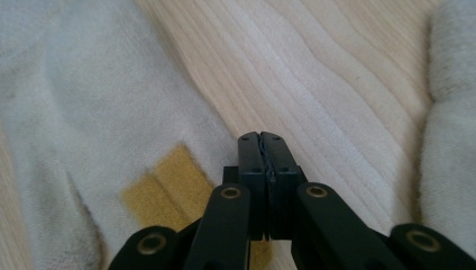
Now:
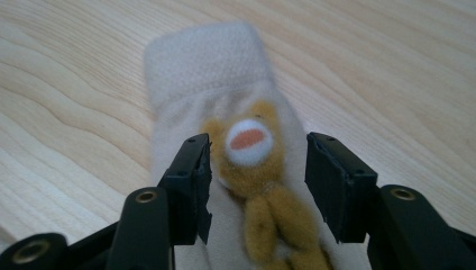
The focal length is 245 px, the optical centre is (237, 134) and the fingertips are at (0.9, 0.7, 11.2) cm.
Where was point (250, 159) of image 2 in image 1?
out of view
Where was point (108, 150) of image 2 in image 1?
[360, 107]
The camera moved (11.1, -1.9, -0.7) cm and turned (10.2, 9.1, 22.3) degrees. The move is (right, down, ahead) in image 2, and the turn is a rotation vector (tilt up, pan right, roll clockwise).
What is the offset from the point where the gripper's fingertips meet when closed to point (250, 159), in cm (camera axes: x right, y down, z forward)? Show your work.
In image 1: out of view, so can't triangulate
Estimated depth ≈ 11.9 cm
Right of the camera = (x − centre x) × depth ÷ focal length = (250 − 237) × 11.9 ÷ 245 = 0.6 cm
Down from the camera = (y − centre y) × depth ÷ focal length = (159 − 134) × 11.9 ÷ 245 = 1.2 cm
From the fingertips = (right, down, depth) − fingertips = (0.6, 1.2, 11.9) − (0.9, 0.7, 11.2) = (-0.3, 0.5, 0.7) cm
Would the fingertips close on that exact spot? yes
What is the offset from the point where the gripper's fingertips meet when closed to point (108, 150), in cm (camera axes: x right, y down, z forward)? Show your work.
In image 1: (360, 107)
Lens distortion: small
With the camera's turn undone = (360, 107) rotated by (-10.2, -9.1, -22.3) degrees = (304, 116)
Disparity in x = 304 − 108 = 196 px
Pixels from centre = 304 − 237 = 67 px
Depth = (focal length × move right − pixels from centre × move ahead) ÷ disparity = (245 × 11.1 − 67 × (-0.7)) ÷ 196 = (2719.5 − (-46.9)) ÷ 196 = 2766.4 ÷ 196 = 14.1 cm
Right of the camera = (x − centre x) × depth ÷ focal length = (108 − 237) × 14.1 ÷ 245 = -7.4 cm
Down from the camera = (y − centre y) × depth ÷ focal length = (150 − 134) × 14.1 ÷ 245 = 0.9 cm
From the fingertips = (right, down, depth) − fingertips = (-7.4, 0.9, 14.1) − (0.9, 0.7, 11.2) = (-8.3, 0.2, 2.9) cm
Would the fingertips close on that exact spot? no
